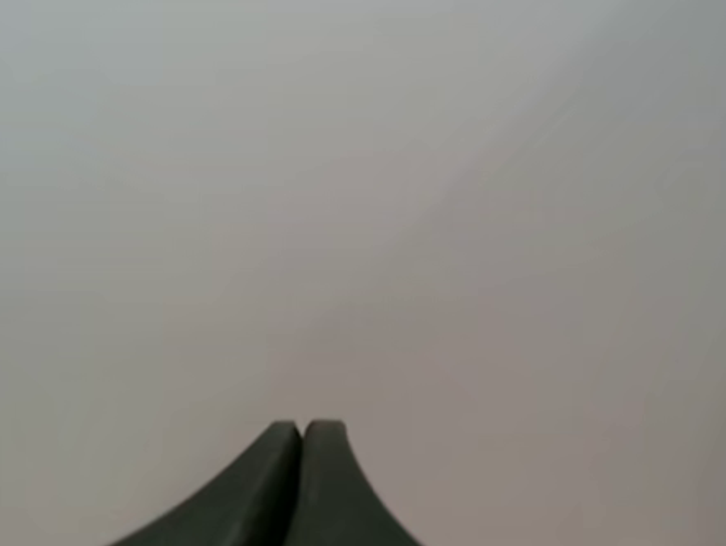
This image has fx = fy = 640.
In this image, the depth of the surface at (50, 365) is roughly 497 millimeters.
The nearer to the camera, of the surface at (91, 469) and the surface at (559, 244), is the surface at (559, 244).
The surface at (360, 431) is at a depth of 502 millimeters.
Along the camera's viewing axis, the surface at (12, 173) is 453 millimeters out.
